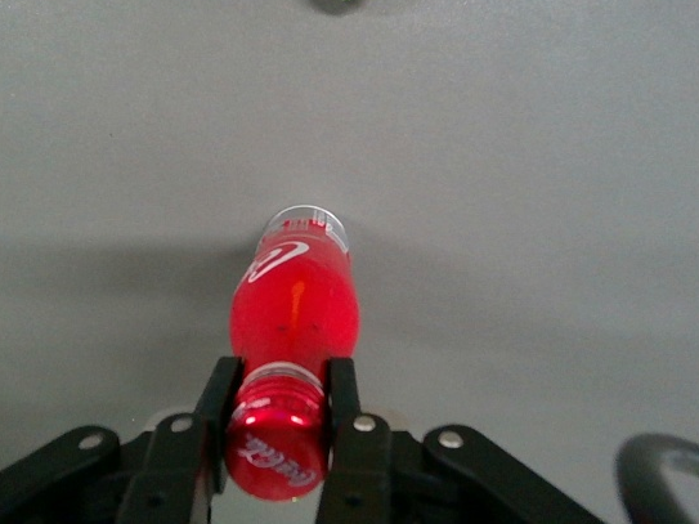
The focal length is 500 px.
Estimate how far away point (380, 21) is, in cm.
27.4
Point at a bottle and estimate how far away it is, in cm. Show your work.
Pixel: (294, 318)
Endpoints: (233, 351), (349, 355)
Size in the image = sqrt((349 - 233)^2 + (355 - 351)^2) = 116 px
Actual size ≈ 3.7 cm
Distance = focal length * actual size / size in the image = 500 * 3.7 / 116 = 15.9 cm
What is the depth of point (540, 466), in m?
0.331
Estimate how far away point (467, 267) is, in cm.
30.3
